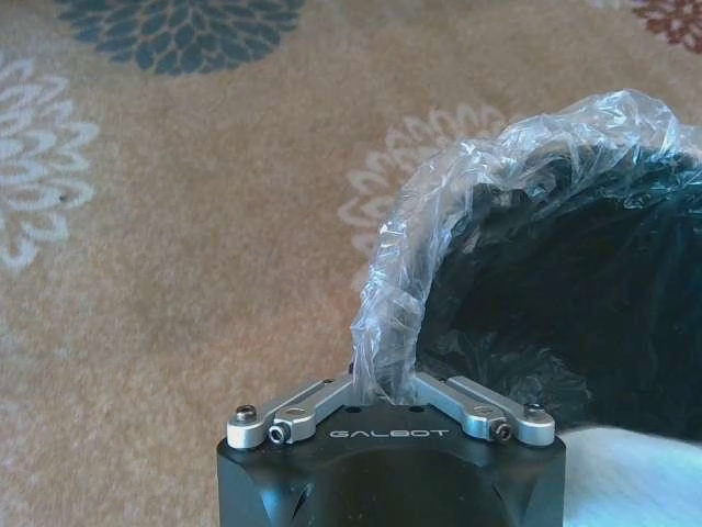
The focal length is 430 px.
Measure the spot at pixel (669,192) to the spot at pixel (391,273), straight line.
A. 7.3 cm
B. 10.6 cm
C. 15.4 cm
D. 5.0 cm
C
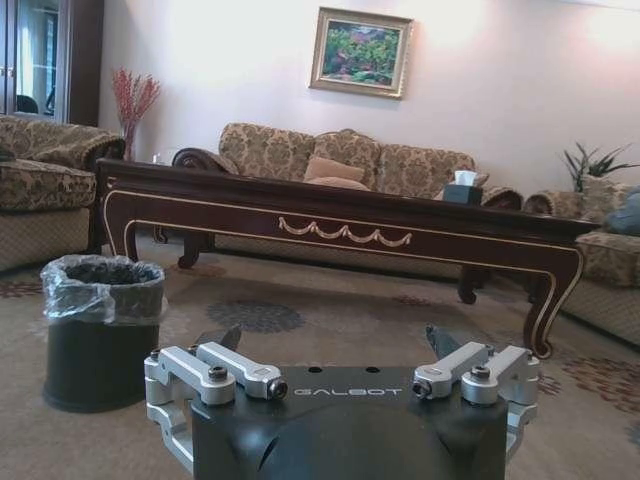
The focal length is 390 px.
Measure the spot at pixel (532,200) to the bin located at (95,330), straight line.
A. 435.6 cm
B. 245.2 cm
B
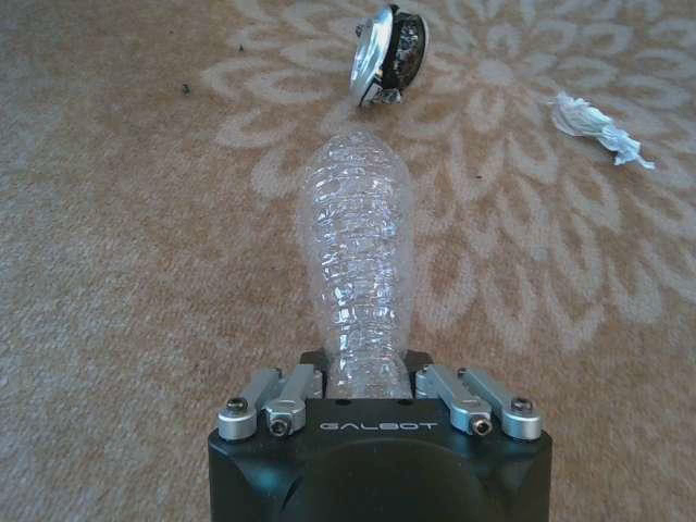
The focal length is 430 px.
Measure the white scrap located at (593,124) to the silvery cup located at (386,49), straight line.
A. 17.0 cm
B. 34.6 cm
A
